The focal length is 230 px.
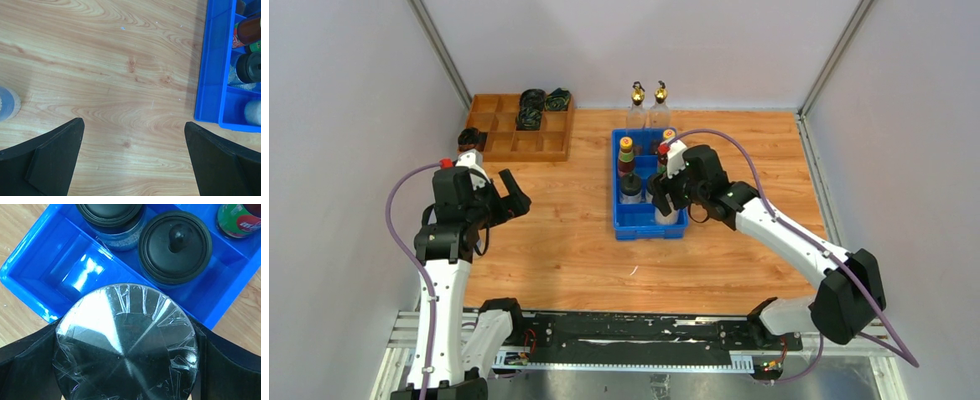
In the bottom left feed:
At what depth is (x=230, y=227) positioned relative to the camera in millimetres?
257

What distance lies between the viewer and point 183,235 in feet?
0.49

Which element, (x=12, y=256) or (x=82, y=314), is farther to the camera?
(x=12, y=256)

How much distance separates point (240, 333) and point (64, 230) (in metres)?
0.25

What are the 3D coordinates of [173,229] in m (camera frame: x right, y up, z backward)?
(0.029, 0.048, -0.151)

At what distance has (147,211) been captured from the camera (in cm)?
29.3

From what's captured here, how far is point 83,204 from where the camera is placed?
193mm

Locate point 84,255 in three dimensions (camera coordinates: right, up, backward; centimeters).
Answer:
(-6.1, 6.2, -30.7)

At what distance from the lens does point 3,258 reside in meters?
0.32

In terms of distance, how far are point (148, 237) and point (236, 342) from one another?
19.5 cm

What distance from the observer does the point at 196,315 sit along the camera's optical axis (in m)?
0.25

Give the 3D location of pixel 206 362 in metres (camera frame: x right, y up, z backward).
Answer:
(0.032, -0.026, -0.099)

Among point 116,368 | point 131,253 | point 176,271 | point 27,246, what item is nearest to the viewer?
point 116,368

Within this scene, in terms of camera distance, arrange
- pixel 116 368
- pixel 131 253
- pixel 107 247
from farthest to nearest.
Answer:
pixel 131 253
pixel 107 247
pixel 116 368

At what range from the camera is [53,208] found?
22.4 centimetres

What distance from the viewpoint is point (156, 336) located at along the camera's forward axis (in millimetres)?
106

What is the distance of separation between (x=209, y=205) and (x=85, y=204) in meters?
0.18

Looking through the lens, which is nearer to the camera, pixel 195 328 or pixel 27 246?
pixel 195 328

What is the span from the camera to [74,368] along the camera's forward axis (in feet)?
0.36

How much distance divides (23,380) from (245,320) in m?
0.28

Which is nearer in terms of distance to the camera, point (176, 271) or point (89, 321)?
point (89, 321)

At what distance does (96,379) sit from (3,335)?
263 mm
